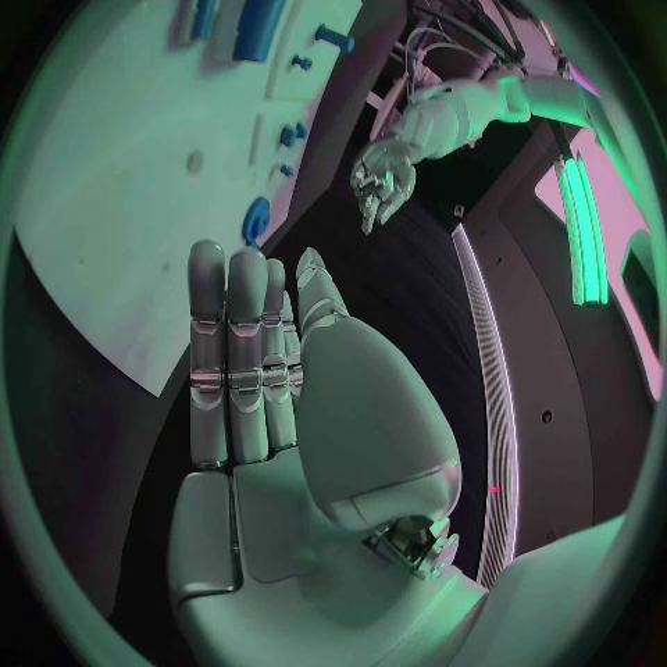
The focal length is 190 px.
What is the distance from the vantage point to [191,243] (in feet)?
0.505
